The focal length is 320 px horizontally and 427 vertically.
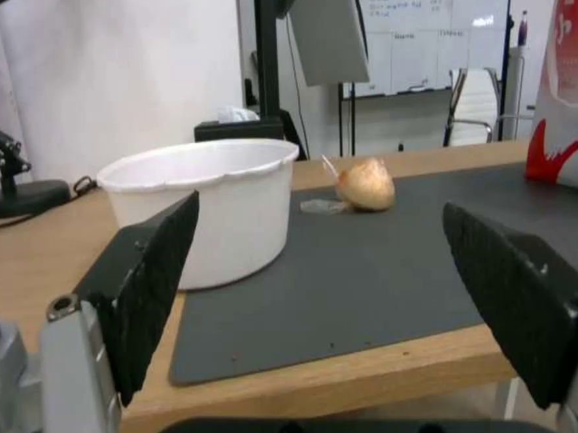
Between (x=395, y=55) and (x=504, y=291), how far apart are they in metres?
3.046

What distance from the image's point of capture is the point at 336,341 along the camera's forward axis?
0.848 ft

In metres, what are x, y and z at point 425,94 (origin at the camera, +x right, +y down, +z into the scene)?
(1.349, -0.909, 3.098)

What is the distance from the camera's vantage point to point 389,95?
286.0 centimetres

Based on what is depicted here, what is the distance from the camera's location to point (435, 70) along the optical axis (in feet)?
9.421

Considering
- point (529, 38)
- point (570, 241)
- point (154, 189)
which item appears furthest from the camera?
point (529, 38)

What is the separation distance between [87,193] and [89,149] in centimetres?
14.3

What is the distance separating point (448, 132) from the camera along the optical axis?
2.437m

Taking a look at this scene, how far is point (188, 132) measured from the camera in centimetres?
82.0

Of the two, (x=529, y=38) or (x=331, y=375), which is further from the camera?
(x=529, y=38)

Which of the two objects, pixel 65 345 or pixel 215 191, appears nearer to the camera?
pixel 65 345

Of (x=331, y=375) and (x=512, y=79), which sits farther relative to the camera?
(x=512, y=79)

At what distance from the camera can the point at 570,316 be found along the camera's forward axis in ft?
0.234

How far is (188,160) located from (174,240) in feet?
1.281

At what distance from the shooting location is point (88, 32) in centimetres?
74.4

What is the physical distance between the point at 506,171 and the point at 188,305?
63.9 centimetres

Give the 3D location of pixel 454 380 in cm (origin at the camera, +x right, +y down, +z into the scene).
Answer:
(12.8, 9.6, 24.4)

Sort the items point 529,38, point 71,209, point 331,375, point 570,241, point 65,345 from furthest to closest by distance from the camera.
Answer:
point 529,38 → point 71,209 → point 570,241 → point 331,375 → point 65,345

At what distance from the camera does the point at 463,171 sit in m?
0.651

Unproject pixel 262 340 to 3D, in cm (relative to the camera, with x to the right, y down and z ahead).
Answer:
(-2.2, 7.8, 26.6)

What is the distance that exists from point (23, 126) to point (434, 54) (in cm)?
301.1

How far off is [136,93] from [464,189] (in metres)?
0.749

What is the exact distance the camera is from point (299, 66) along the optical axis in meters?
2.845
